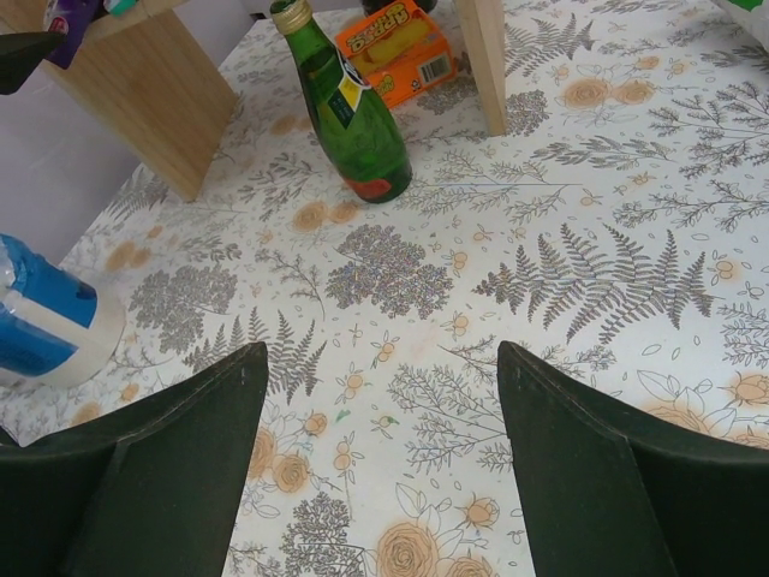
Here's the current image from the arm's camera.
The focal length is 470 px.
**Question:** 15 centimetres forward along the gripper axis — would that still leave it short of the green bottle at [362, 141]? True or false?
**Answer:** true

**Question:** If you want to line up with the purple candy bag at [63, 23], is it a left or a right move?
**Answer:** left

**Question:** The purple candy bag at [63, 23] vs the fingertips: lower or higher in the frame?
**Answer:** higher

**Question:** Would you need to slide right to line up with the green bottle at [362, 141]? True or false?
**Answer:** false

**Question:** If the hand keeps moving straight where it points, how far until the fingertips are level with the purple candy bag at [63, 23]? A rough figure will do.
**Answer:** 31 centimetres

